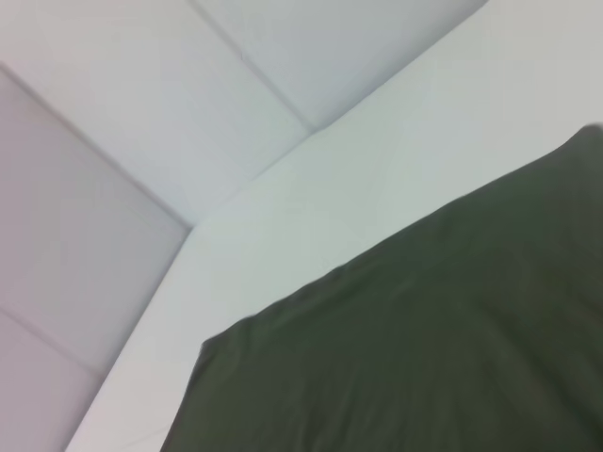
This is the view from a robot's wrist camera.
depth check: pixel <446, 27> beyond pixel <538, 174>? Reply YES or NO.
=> YES
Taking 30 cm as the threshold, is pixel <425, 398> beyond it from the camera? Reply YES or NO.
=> YES
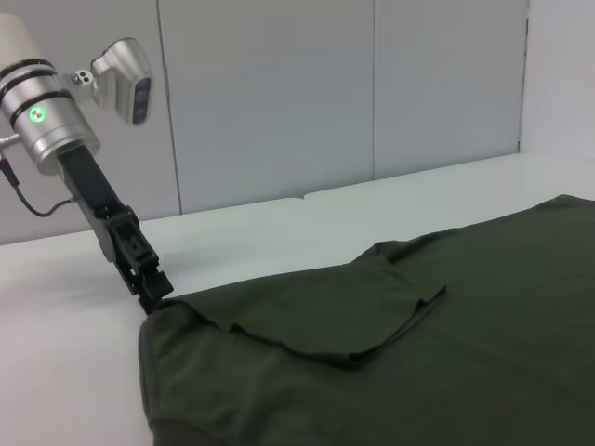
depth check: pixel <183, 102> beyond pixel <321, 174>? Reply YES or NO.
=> NO
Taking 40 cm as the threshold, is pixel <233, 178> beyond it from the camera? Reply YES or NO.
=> YES
